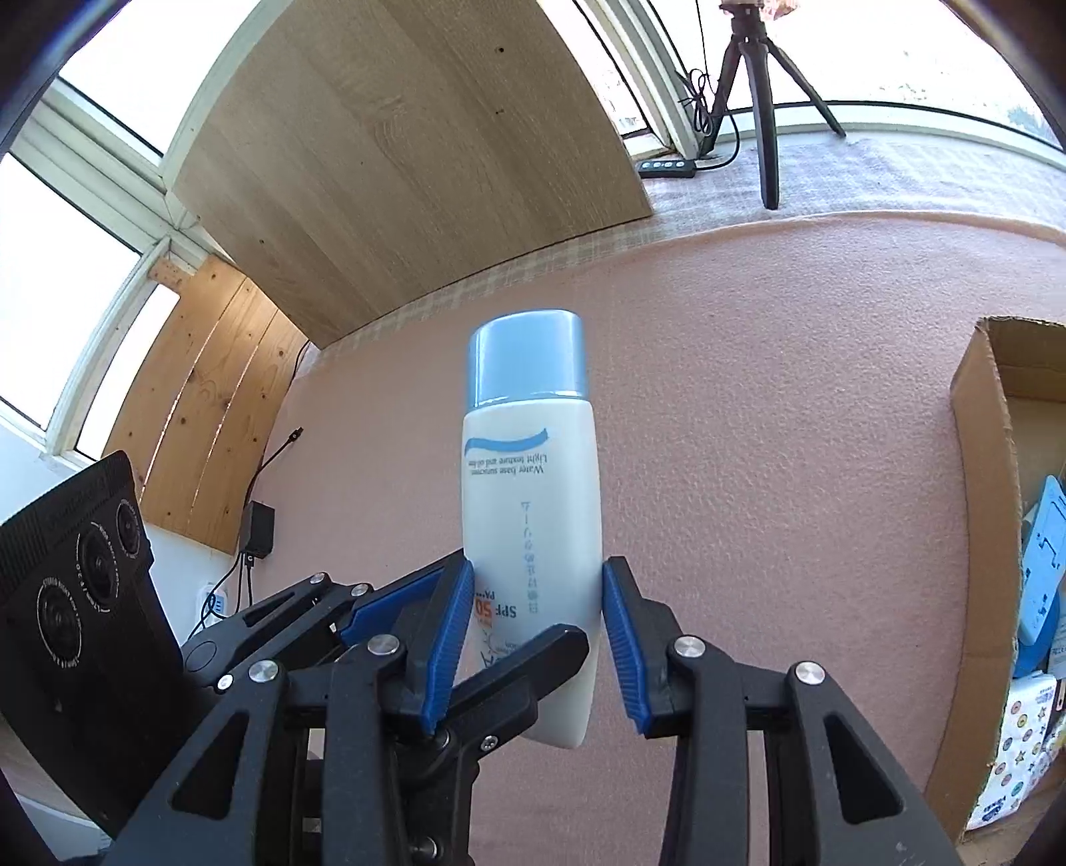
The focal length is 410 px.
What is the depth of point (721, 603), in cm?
18.7
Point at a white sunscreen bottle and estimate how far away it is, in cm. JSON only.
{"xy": [531, 470], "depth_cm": 11.9}
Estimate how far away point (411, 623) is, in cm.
8.9
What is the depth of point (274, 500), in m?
0.496
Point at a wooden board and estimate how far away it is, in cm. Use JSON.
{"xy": [383, 151], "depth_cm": 30.9}
